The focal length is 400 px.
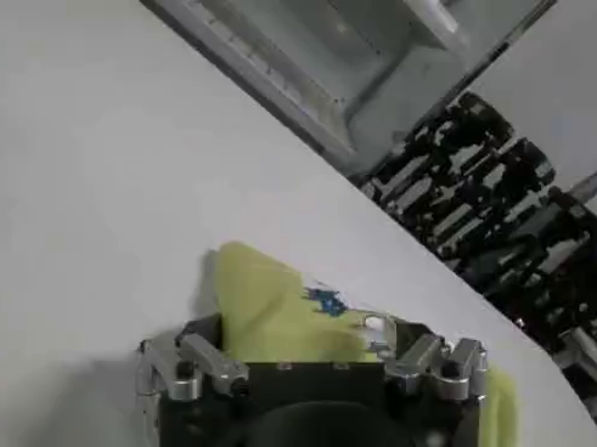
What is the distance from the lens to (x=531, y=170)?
4.138 feet

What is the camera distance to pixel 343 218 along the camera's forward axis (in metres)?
0.48

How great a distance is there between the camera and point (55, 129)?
9.02 inches

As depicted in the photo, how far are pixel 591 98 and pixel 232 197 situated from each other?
1790 millimetres

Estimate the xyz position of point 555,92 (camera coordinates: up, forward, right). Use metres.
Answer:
(0.500, 1.575, 0.980)

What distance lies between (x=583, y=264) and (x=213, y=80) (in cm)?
150.3

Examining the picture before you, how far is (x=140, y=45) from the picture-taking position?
0.40 m

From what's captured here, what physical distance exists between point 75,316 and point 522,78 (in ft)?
5.78

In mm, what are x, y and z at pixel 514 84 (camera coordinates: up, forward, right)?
(526, 1550, 816)

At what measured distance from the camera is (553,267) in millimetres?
1451

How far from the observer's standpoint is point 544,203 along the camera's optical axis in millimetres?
1505

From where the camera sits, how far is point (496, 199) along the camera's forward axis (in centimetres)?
131.4

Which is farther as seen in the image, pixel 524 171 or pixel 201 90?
pixel 524 171

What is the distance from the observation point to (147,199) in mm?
247

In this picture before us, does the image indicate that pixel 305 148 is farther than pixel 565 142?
No

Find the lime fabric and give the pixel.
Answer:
[266, 310]

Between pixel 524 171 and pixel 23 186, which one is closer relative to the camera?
pixel 23 186

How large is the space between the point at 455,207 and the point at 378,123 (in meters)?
0.40
